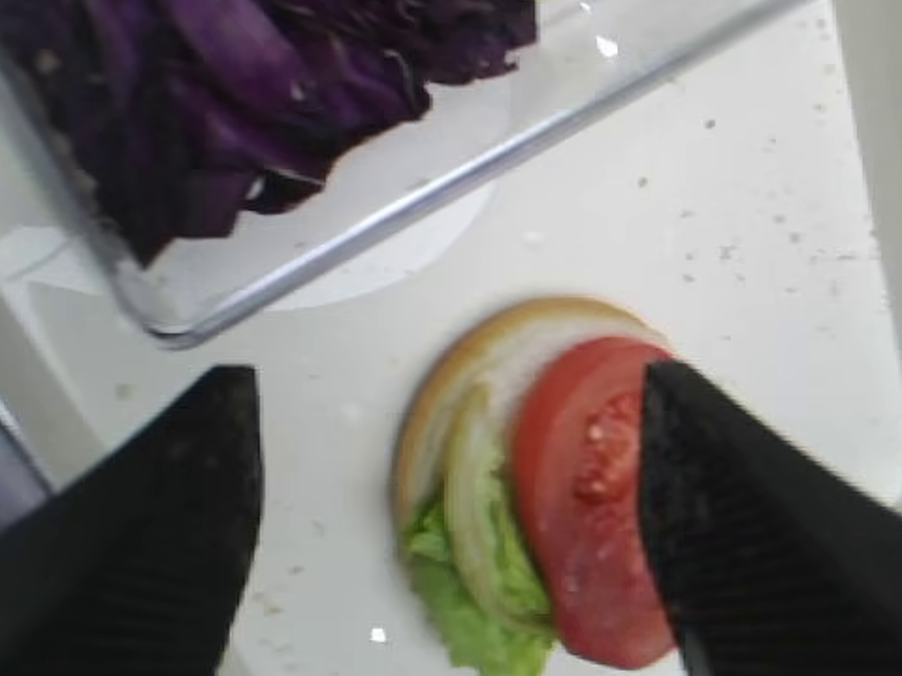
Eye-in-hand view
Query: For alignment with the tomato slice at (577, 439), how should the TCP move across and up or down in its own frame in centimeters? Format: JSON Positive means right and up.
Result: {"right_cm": 3.2, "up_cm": -6.3}
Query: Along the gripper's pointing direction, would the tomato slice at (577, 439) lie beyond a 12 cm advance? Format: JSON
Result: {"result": false}
